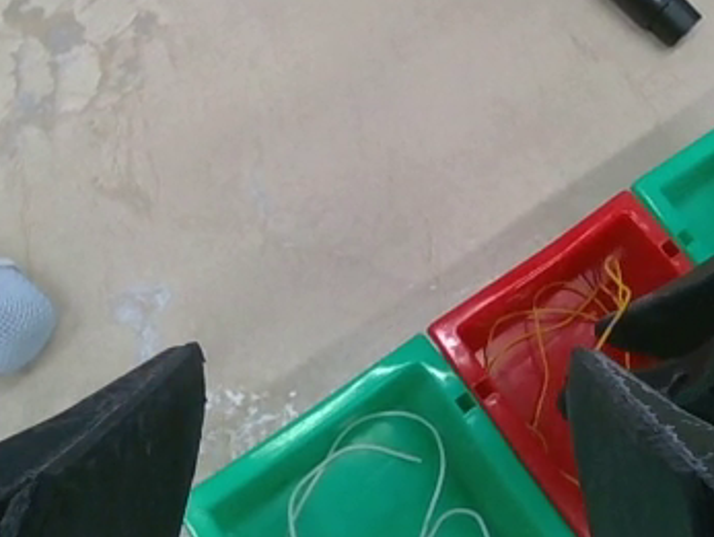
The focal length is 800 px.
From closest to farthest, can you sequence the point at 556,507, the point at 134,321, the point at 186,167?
1. the point at 556,507
2. the point at 134,321
3. the point at 186,167

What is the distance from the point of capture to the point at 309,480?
387mm

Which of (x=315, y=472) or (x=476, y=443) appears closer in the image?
(x=476, y=443)

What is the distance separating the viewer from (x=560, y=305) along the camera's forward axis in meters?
0.42

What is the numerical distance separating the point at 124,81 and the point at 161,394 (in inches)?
14.25

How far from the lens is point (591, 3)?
1.620 feet

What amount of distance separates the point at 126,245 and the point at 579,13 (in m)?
0.31

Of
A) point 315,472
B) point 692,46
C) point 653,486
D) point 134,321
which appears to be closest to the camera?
point 653,486

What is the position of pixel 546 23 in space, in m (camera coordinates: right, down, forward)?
(0.118, -0.153, 0.486)

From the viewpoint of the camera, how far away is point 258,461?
1.037ft

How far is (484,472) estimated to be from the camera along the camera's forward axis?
0.34 metres

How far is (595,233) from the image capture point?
35.8 centimetres

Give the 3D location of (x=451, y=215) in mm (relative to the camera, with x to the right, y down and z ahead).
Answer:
(53, -30, 442)

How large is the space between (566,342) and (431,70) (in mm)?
177

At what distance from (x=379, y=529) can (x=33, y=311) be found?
0.19m

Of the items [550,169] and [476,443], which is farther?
[550,169]

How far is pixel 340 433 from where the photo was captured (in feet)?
1.23

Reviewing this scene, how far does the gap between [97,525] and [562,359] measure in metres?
0.34

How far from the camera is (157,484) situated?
126mm

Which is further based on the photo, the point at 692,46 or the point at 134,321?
the point at 692,46

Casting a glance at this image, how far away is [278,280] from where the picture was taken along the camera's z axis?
423 mm

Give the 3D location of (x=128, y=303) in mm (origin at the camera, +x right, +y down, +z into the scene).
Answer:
(-114, 17, 414)

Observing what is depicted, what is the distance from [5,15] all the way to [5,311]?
19.2 centimetres
